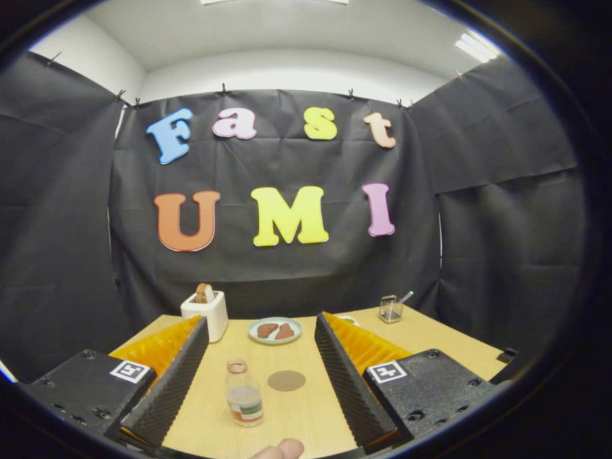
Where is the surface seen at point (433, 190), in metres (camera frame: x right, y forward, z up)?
(0.791, 1.180, 0.266)

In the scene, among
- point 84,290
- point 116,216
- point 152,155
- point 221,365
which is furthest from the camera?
point 152,155

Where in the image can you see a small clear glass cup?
(390, 308)

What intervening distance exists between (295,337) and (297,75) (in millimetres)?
1667

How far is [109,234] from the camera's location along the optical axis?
2.518 ft

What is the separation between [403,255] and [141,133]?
5.351 ft

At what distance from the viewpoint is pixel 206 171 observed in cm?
94.0

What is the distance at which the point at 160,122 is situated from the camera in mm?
902

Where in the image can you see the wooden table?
(296, 415)

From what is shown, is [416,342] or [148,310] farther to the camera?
[148,310]

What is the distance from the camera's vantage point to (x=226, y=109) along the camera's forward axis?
0.993 metres

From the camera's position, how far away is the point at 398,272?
3.584ft

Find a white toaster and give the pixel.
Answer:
(205, 312)

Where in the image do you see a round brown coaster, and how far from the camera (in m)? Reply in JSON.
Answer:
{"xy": [287, 380], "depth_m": 0.432}

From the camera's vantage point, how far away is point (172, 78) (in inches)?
38.02

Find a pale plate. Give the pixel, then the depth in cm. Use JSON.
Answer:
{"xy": [274, 331], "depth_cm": 71.5}

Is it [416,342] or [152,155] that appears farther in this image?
[152,155]

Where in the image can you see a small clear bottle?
(245, 394)

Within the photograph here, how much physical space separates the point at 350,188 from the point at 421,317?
762mm

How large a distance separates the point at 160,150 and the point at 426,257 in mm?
1587

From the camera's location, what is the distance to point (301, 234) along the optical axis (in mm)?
996

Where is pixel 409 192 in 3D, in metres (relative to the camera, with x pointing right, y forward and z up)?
(0.599, 1.164, 0.236)

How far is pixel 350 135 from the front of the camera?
3.679ft
